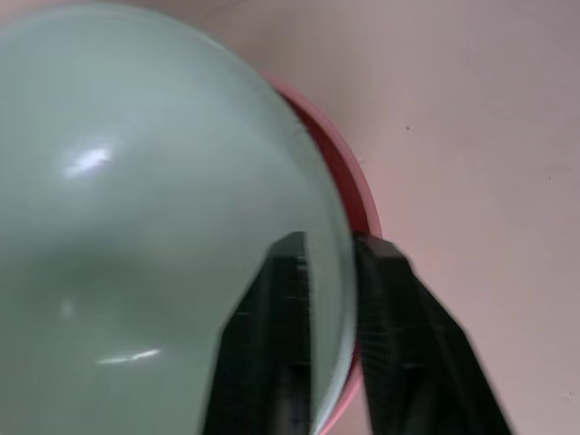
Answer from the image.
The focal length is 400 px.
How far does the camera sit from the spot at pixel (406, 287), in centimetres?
I'd say 7 centimetres.

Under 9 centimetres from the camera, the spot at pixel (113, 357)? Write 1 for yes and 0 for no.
0

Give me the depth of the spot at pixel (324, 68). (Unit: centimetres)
Around 16 centimetres.

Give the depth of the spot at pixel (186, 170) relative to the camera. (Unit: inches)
Somewhere near 5 inches.

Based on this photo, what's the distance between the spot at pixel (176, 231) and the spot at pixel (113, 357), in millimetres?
I'd say 48 millimetres.

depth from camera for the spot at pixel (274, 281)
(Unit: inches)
That's 3 inches.

